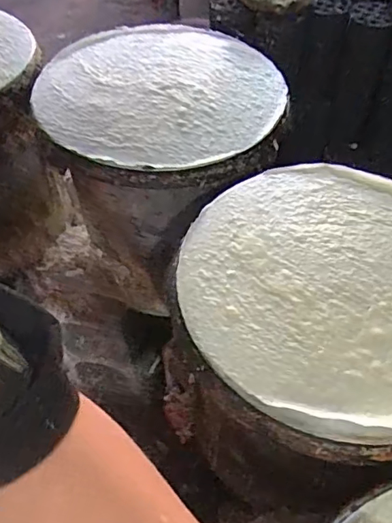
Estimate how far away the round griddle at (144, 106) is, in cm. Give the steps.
Opposite edges: (31, 105), (288, 105)
True span ≈ 41.6 cm
Span in pixels = 288 − 31 = 257 px
Focal length ≈ 510 px
Depth = focal length × true span ÷ span in pixels = 510 × 41.6 ÷ 257 = 82.6 cm
